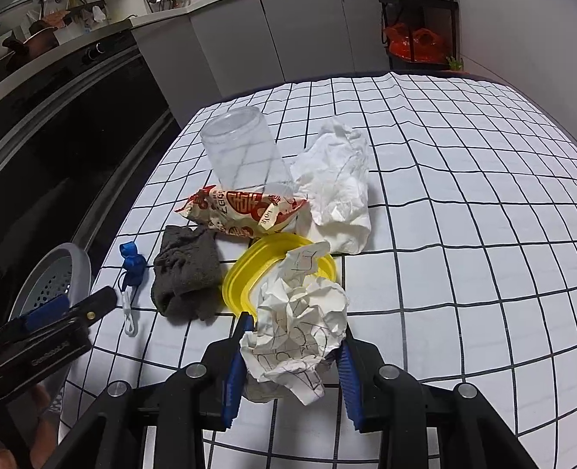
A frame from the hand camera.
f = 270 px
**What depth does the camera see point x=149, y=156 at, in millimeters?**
Somewhere near 740 millimeters.

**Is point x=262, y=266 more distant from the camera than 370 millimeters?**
no

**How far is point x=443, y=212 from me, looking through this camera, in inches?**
Looks like 7.7 inches.

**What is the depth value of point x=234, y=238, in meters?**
Looks like 0.235 meters.

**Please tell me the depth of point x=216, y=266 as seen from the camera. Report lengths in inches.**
Around 7.4 inches.

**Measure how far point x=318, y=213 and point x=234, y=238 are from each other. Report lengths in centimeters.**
About 8.3 centimeters, straight-line.

